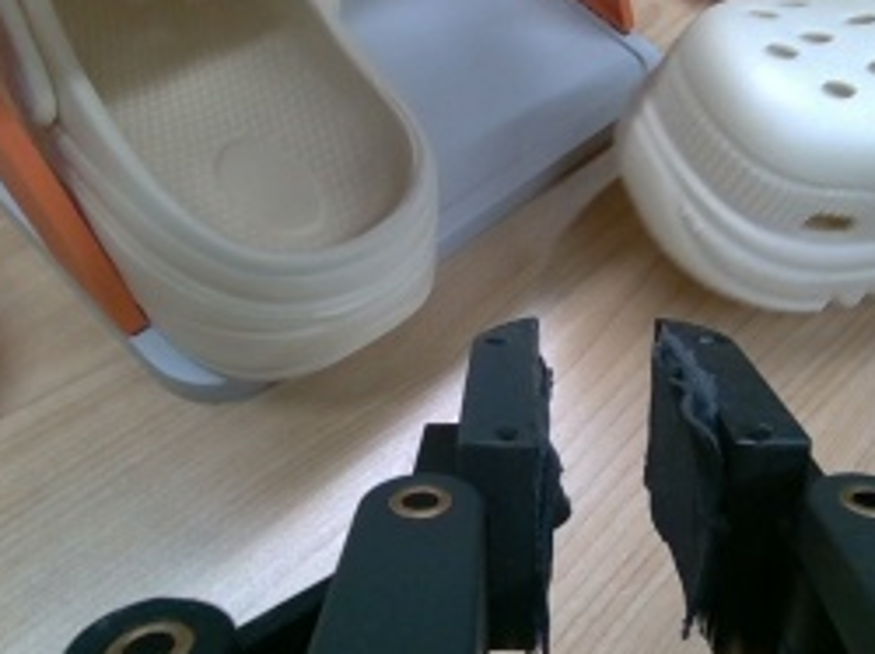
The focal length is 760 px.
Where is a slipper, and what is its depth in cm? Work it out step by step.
Pixel: (239, 155)
Edge pixels: (79, 198), (342, 26)
Size in the image = sqrt((342 - 79)^2 + (198 - 26)^2) = 314 px
Physical size: about 8.4 cm
Distance = focal length * physical size / size in the image = 760 * 8.4 / 314 = 20.3 cm
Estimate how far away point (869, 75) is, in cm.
20.9
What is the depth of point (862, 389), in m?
0.275
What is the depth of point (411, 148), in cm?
20.0
